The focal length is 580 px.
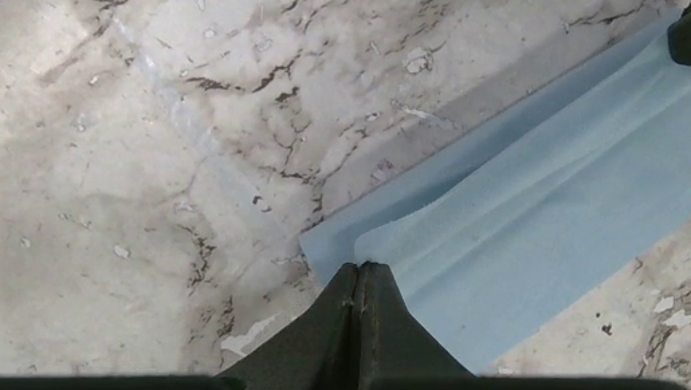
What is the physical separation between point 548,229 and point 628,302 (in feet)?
0.16

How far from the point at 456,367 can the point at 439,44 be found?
11.0 centimetres

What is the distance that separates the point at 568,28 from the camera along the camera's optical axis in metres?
0.17

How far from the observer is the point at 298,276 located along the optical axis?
179 mm

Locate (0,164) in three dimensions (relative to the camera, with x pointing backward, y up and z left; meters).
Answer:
(-0.155, 0.008, 0.088)

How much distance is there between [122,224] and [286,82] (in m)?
0.06

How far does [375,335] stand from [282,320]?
9.2cm

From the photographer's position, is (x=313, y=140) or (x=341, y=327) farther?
(x=313, y=140)

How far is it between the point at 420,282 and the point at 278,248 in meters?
0.05

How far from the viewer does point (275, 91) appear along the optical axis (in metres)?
0.16

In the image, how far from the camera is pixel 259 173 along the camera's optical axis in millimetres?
168

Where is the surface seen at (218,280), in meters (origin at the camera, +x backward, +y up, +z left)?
(-0.174, -0.025, 0.037)

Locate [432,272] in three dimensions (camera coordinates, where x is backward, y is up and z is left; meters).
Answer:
(-0.183, -0.025, -0.028)

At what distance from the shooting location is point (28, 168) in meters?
0.16

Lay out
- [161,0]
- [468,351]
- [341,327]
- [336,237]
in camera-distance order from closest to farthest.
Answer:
[341,327], [161,0], [336,237], [468,351]

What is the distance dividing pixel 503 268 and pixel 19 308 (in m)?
0.14

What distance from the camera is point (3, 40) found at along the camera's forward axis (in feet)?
0.48

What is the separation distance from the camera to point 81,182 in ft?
0.53

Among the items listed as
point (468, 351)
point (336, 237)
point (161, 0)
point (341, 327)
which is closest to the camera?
point (341, 327)

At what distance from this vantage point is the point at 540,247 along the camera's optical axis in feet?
0.63

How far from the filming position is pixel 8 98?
15.1cm

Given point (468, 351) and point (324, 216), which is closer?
point (324, 216)

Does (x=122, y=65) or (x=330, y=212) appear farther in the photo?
(x=330, y=212)
